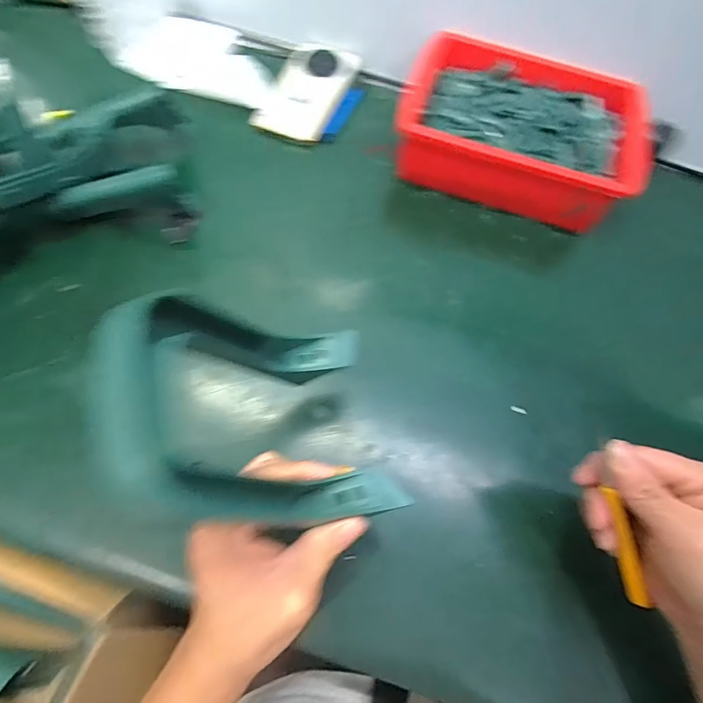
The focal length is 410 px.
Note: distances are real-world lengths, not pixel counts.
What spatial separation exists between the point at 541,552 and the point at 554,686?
8.6cm

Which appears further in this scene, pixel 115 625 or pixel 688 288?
pixel 688 288

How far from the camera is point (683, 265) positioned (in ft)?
1.474

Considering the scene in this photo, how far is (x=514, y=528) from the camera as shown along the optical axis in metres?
0.327

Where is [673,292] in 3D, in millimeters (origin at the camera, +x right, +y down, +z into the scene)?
(349, -64, 440)

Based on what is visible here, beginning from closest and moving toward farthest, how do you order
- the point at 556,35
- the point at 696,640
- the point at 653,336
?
the point at 696,640 < the point at 653,336 < the point at 556,35

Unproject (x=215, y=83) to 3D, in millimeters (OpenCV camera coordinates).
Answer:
(-165, -326, 495)

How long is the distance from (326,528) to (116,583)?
195 millimetres

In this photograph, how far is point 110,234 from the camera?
432mm

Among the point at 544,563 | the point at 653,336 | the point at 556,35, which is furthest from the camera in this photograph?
the point at 556,35

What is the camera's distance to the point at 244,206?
49.9 centimetres

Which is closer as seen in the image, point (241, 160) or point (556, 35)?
point (241, 160)

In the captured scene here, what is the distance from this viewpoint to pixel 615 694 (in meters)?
0.289

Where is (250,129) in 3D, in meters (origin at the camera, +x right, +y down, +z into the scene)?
(-0.121, -0.266, 0.488)

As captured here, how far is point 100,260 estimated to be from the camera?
43.8cm

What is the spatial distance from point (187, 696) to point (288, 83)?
0.591 metres

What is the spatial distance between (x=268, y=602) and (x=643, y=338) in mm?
443

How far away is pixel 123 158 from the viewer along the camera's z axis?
16.61 inches

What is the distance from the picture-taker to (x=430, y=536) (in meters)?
0.324

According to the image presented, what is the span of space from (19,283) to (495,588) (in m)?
0.514

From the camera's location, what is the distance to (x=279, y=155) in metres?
0.494

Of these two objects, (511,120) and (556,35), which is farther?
(556,35)

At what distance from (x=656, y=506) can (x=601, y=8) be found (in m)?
1.468
